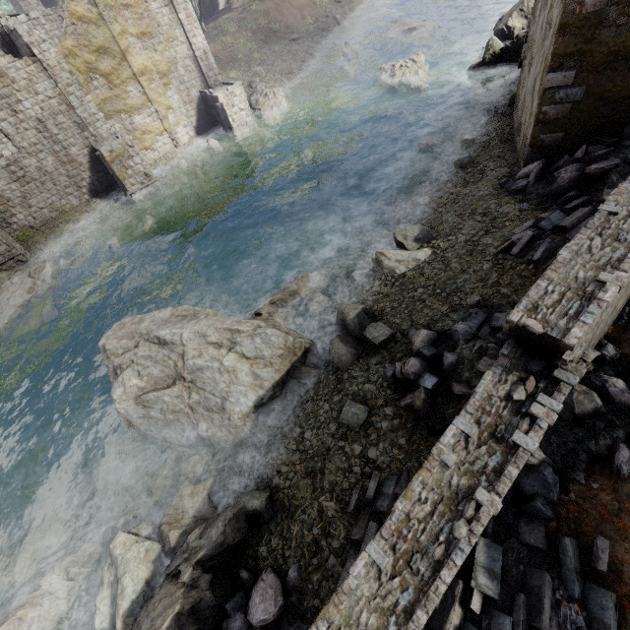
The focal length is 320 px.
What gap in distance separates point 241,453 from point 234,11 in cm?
5032

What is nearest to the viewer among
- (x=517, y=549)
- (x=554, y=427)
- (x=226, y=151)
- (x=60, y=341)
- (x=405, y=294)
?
(x=517, y=549)

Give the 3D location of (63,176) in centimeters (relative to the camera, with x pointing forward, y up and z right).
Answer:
(2211, 971, -1765)

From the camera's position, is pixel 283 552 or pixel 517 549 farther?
pixel 283 552

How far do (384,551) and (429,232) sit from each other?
1003cm

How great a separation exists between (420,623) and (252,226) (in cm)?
1852

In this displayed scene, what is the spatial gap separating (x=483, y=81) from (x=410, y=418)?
22764 millimetres

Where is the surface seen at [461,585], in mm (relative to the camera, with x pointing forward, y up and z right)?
(4734, -4061, 2197)

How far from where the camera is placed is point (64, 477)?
11.5m

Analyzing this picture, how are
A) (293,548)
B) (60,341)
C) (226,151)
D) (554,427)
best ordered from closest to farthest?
1. (554,427)
2. (293,548)
3. (60,341)
4. (226,151)

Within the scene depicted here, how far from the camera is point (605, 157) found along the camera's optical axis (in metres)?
8.98

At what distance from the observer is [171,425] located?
1006 cm

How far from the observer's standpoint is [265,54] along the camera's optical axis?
3141 cm

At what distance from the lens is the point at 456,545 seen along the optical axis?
3879 mm

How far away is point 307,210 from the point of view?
18625 mm

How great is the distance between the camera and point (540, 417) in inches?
163

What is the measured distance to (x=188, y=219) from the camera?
2103 centimetres

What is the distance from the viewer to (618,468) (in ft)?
17.1

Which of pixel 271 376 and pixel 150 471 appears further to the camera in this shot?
pixel 150 471

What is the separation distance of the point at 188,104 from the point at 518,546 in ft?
104

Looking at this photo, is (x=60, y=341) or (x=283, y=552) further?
(x=60, y=341)

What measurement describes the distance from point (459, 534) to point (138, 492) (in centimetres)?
1041

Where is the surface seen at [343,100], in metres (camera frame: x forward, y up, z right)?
(25.02, 17.00, 2.23)
